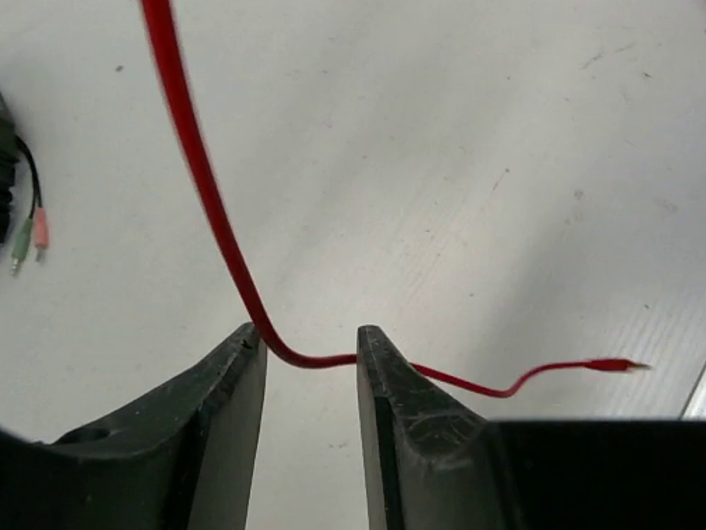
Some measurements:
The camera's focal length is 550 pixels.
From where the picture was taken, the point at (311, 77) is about 0.425 metres away.
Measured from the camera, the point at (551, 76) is 0.393 metres away.
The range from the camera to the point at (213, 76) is 0.441 metres.
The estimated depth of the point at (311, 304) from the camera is 0.369 metres.
